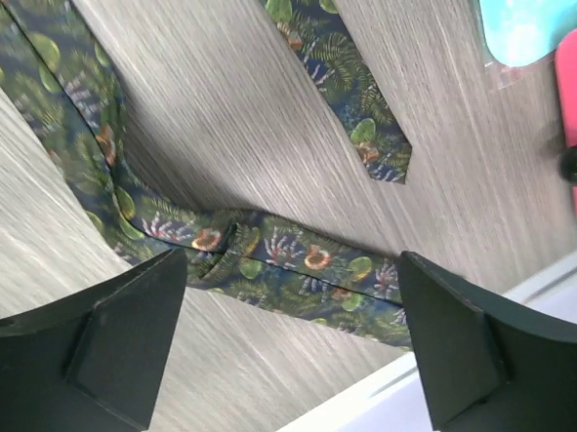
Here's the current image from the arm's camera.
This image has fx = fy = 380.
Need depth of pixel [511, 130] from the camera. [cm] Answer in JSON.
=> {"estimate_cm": 27.7}
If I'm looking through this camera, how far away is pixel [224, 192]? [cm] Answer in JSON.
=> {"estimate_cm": 24.9}
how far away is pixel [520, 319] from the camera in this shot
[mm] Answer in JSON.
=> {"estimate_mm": 80}
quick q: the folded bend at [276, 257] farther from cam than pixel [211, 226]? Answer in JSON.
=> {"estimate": true}
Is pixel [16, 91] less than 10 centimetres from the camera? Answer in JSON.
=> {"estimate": false}
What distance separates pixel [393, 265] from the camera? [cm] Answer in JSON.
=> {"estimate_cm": 29.9}
